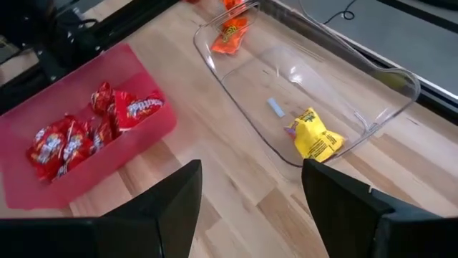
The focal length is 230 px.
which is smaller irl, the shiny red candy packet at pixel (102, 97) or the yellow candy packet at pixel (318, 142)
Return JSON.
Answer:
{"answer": "shiny red candy packet"}
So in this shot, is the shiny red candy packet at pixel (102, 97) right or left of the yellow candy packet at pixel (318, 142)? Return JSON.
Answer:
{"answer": "left"}
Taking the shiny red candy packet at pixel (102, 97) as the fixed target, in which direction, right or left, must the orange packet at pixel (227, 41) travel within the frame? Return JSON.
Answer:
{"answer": "left"}
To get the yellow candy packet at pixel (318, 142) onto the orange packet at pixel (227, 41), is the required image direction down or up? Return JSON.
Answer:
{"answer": "up"}
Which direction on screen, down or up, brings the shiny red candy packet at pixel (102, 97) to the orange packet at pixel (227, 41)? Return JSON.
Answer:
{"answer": "up"}
